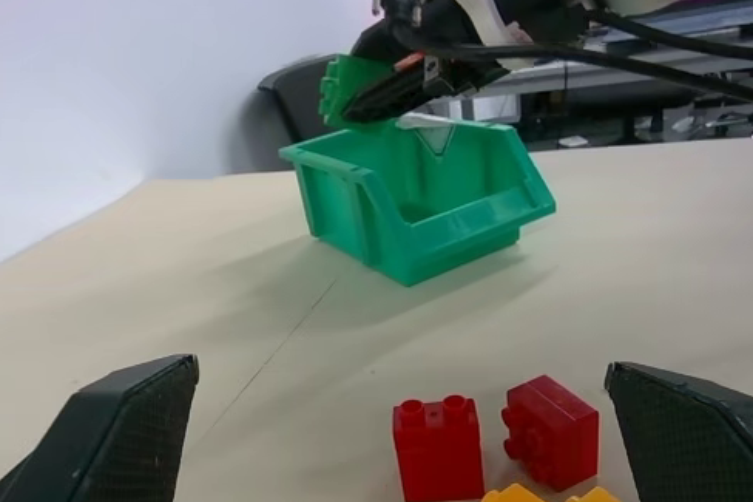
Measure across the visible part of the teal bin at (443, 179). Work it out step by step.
Real size ≈ 18.7 cm
Edges: (310, 230), (525, 149)
Apparent size = √((525 - 310)² + (230 - 149)²) = 230 px
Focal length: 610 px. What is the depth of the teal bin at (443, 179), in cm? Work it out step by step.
Distance = focal length · real size / apparent size = 610 · 18.7 / 230 = 49.6 cm
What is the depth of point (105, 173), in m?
0.754
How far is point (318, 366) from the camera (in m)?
0.361
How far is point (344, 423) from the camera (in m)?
0.308
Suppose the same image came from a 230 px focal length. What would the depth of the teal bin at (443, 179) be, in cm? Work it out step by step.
Distance = focal length · real size / apparent size = 230 · 18.7 / 230 = 18.7 cm
